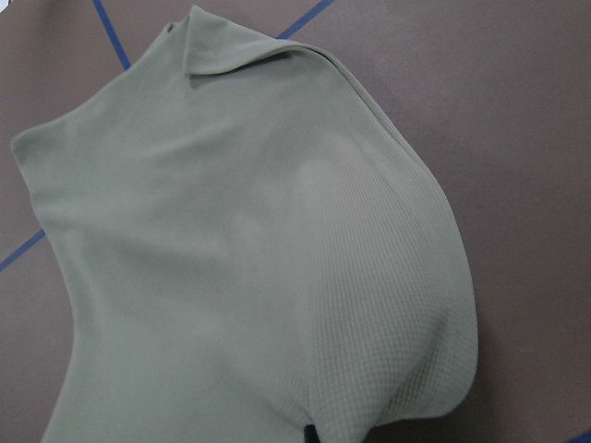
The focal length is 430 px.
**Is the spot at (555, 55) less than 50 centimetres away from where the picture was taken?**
Yes

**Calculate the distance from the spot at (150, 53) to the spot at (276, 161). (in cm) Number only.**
22.9

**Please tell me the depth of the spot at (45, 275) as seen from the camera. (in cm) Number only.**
45.4

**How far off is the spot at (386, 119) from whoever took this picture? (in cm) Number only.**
34.3

